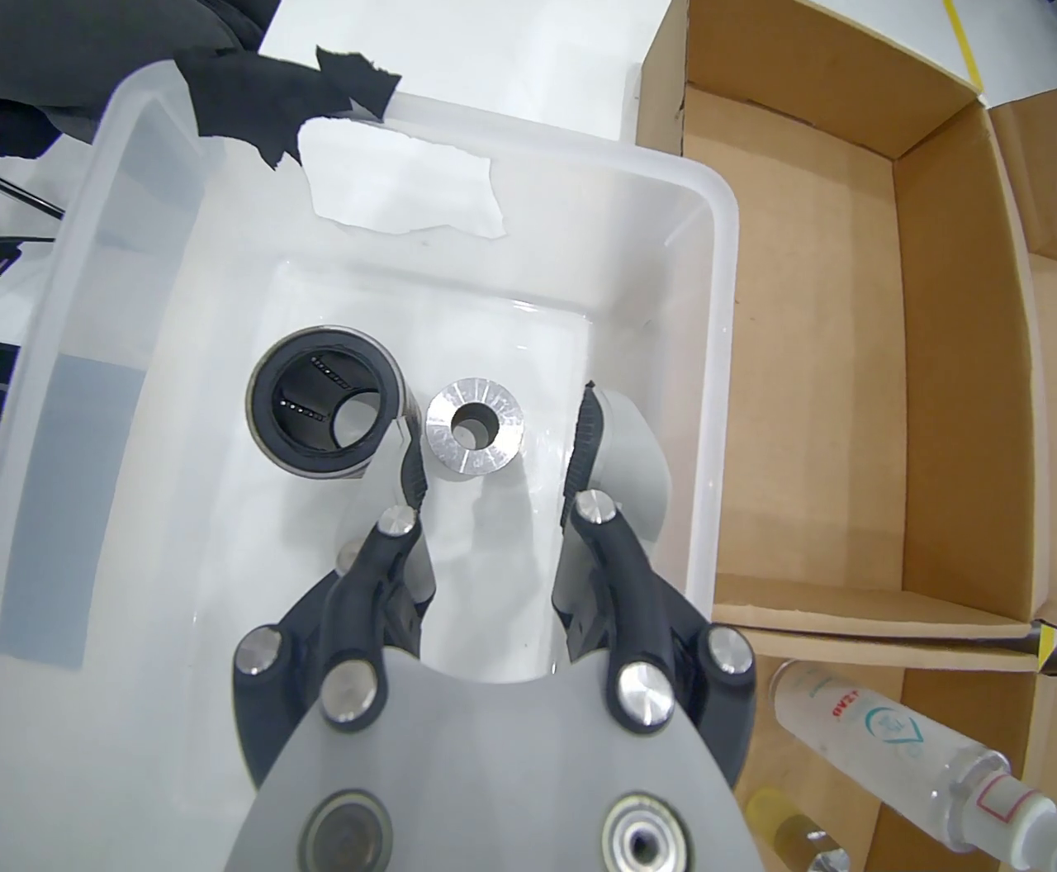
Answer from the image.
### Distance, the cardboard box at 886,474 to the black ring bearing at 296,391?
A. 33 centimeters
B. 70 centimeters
A.

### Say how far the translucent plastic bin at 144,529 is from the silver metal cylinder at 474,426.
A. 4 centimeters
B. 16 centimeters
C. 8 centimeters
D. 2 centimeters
B.

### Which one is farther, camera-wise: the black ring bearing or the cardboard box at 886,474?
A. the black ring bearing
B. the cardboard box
B.

